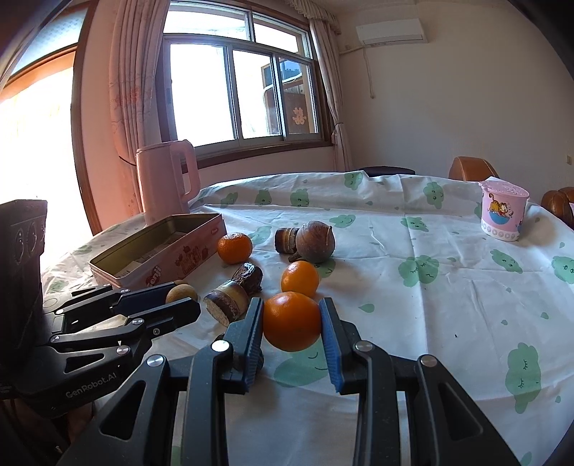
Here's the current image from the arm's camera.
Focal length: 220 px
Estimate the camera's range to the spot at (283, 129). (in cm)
Close to 180.4 centimetres.
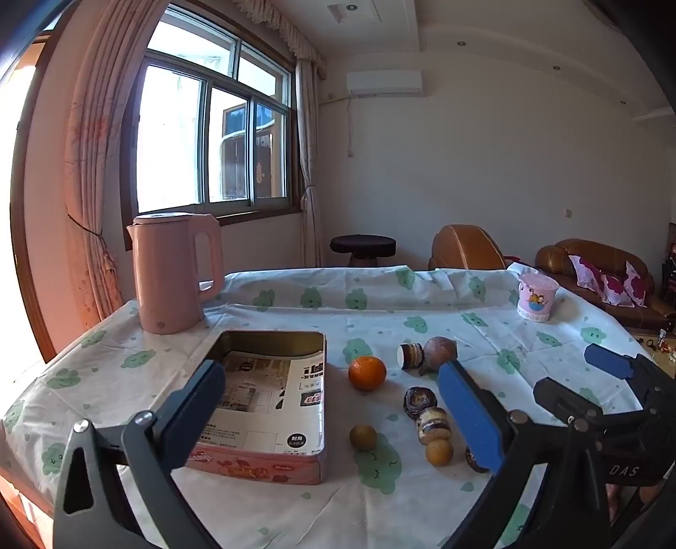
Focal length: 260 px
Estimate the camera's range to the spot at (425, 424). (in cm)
Close to 21.0 centimetres.
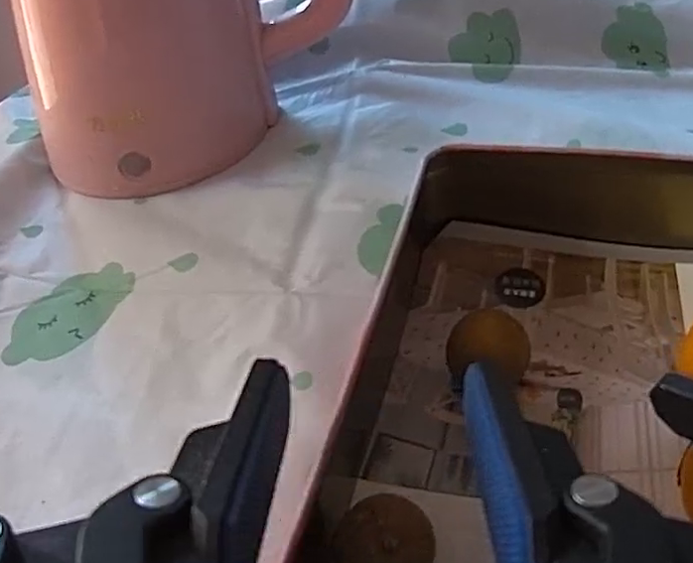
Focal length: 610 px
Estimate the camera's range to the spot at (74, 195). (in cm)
Close to 31.2 centimetres.
